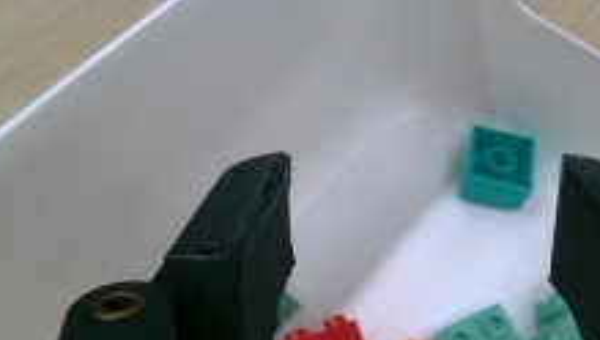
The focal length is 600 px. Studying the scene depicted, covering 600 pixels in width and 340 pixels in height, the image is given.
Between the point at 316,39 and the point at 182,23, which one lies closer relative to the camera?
the point at 182,23

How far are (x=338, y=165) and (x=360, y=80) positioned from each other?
1.80 inches

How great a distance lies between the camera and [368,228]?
0.285m

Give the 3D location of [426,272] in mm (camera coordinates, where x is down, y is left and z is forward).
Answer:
(48, -59, 272)

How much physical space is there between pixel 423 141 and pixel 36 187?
194 millimetres

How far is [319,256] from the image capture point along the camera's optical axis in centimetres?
28.0

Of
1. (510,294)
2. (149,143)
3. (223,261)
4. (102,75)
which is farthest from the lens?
(510,294)

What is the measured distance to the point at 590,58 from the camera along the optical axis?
0.232 meters

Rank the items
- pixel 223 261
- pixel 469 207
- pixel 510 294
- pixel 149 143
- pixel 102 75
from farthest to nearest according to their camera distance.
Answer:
1. pixel 469 207
2. pixel 510 294
3. pixel 149 143
4. pixel 102 75
5. pixel 223 261

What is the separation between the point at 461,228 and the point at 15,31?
0.911 ft

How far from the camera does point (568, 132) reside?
0.876ft

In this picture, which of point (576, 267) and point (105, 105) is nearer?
point (576, 267)

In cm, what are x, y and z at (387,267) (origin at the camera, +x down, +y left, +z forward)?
(4.5, -4.1, 27.5)

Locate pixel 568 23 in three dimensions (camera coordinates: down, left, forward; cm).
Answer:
(-9.0, -16.4, 34.6)

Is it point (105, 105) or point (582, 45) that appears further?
point (582, 45)

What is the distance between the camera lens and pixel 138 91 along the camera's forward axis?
175 mm

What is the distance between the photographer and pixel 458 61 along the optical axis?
288mm

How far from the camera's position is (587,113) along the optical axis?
0.825 ft

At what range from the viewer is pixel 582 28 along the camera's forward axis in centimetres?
34.3

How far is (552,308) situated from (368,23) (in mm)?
144

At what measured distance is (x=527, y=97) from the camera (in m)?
0.272

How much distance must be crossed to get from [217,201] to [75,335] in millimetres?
29

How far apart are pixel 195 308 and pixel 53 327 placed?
0.459ft
